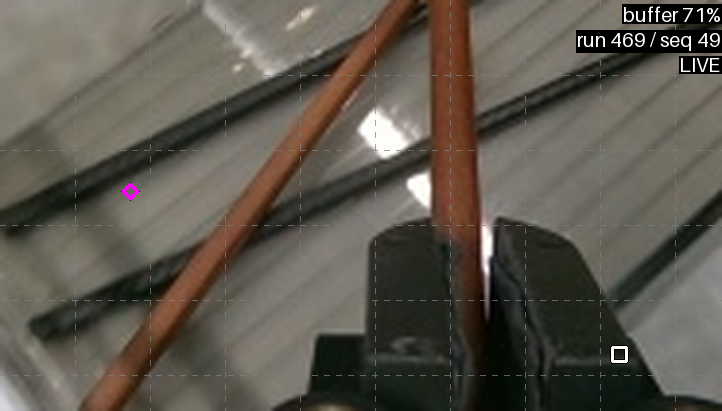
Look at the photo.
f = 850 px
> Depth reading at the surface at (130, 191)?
around 22.8 cm
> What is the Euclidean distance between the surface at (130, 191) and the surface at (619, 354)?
around 17.7 cm
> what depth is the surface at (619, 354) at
around 7.3 cm
